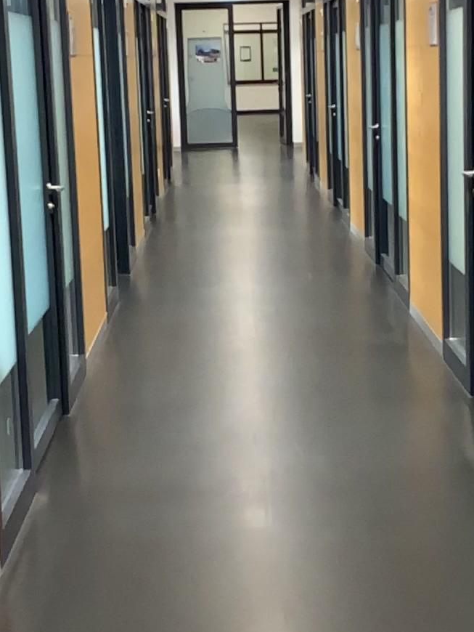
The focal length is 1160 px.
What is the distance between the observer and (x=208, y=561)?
12.0ft

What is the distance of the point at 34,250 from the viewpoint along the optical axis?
170 inches

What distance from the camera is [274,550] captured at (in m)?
3.72

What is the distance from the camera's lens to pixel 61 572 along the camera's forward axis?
3.63m

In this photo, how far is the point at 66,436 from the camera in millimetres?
4917

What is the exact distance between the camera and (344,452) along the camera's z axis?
14.9 feet
